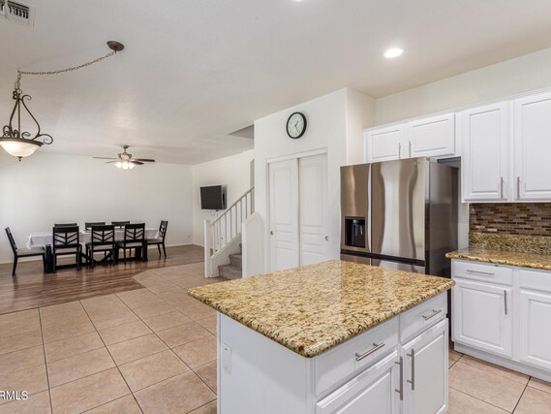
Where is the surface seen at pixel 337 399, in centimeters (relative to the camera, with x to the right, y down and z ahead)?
(23, 72, 112)

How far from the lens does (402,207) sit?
278cm

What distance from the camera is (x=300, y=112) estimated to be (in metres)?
3.99

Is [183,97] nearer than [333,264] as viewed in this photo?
No

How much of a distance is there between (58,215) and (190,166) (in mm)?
3966

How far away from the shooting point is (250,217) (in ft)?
15.2

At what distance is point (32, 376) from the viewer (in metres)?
2.37

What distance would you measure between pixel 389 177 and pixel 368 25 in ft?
4.30

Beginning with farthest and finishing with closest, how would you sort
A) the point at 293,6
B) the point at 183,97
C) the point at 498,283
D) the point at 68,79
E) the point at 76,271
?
the point at 76,271
the point at 183,97
the point at 68,79
the point at 498,283
the point at 293,6

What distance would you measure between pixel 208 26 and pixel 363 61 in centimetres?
149

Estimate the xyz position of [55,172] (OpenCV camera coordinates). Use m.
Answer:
(-5.65, -0.90, 7.55)

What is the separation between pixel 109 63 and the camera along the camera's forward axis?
2.78m

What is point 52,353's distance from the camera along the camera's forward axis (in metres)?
2.75

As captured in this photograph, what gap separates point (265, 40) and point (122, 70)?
151cm

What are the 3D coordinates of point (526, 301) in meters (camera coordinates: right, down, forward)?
(1.92, 0.72, 2.31)

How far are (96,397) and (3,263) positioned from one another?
22.8 ft

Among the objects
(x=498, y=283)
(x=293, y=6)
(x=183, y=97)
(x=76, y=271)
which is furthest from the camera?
(x=76, y=271)

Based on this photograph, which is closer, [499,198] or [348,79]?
[499,198]

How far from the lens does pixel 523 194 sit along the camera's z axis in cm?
252

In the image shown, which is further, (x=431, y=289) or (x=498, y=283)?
(x=498, y=283)

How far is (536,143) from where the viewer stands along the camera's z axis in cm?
246

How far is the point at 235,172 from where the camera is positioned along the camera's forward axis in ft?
26.4

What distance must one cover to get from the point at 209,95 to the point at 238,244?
128 inches
